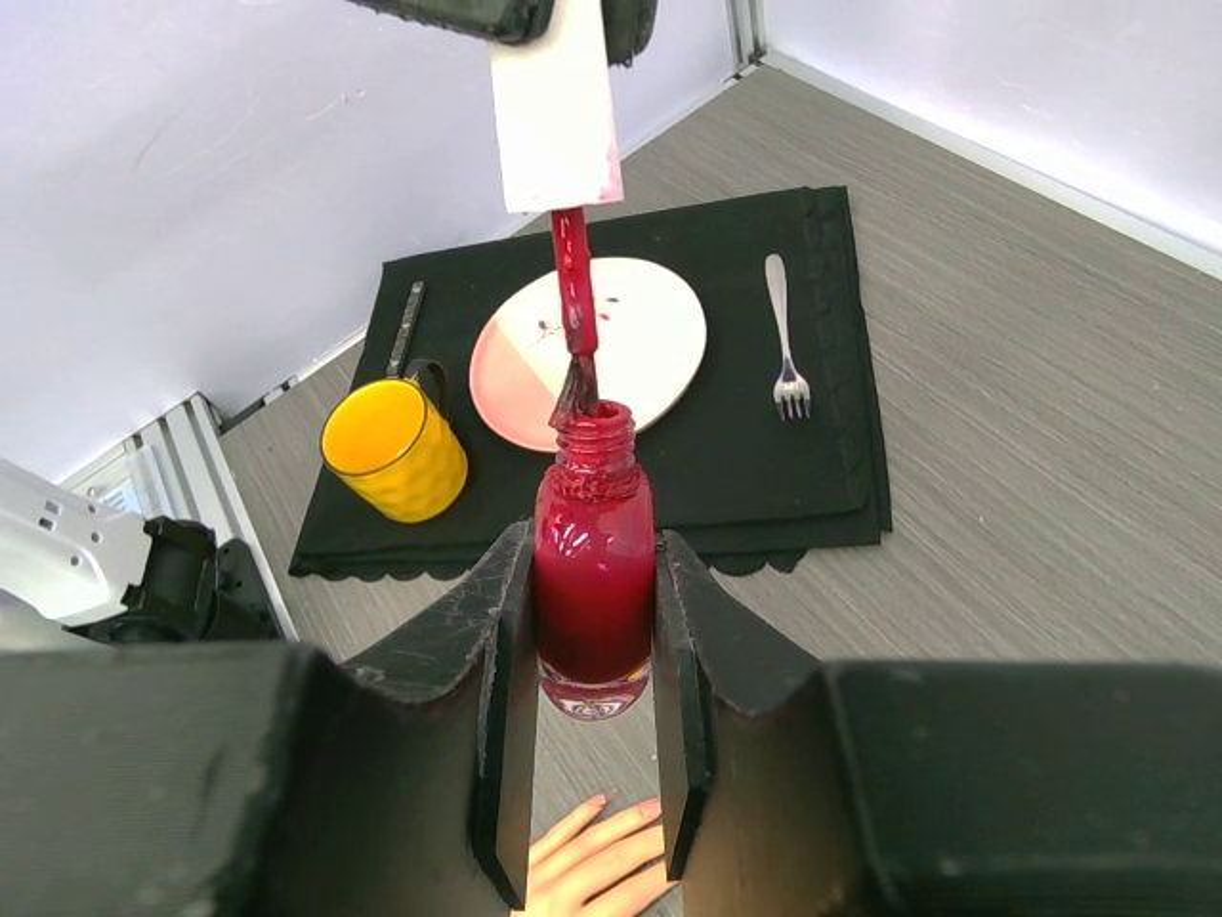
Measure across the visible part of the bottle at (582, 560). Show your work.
True span ≈ 1.9 cm
Endpoints: (533, 560), (653, 560)
Span in the image = 653 - 533 = 120 px
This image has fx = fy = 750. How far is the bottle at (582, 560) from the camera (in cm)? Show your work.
Distance = focal length · true span / span in the image = 750 · 1.9 / 120 = 11.9 cm
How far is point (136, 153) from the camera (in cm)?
61.1
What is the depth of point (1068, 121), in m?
0.604
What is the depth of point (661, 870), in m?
0.420
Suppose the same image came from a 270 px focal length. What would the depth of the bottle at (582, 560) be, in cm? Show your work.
Distance = focal length · true span / span in the image = 270 · 1.9 / 120 = 4.3 cm
